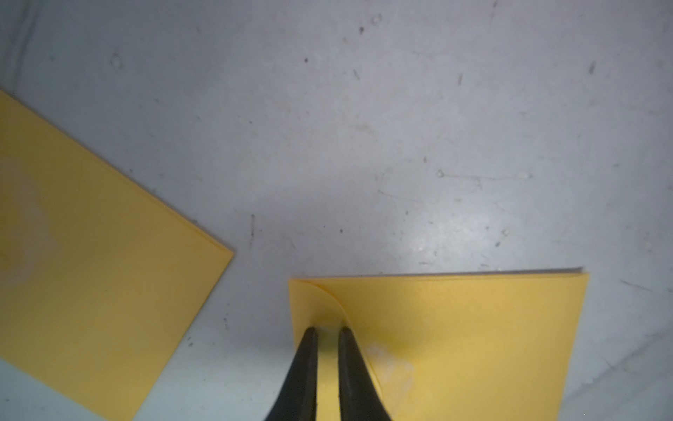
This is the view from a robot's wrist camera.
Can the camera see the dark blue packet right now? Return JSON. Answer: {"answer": false}
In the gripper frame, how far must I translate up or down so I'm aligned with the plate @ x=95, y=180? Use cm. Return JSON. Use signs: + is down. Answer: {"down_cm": null}
